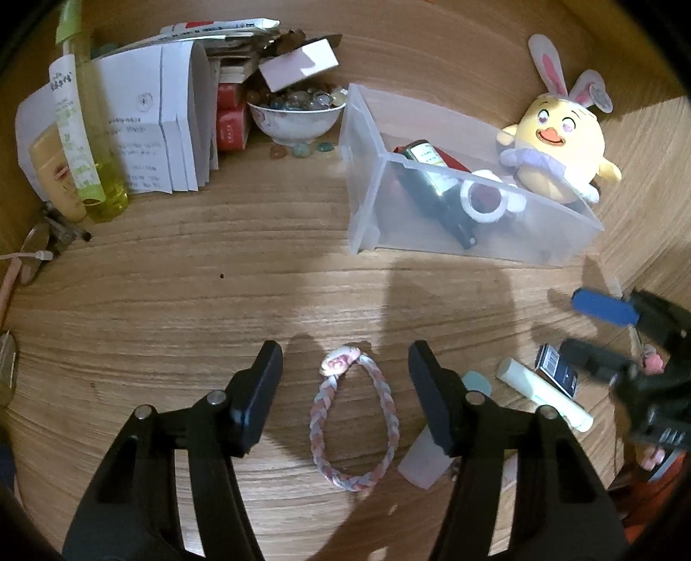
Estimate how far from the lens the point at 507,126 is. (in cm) 33.8
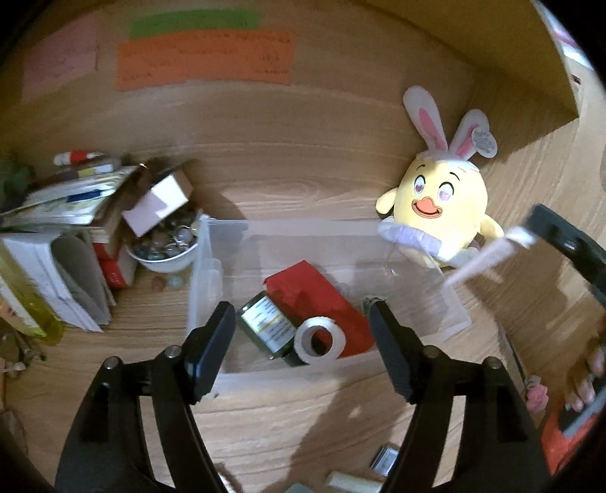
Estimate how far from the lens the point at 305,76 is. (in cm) 22.5
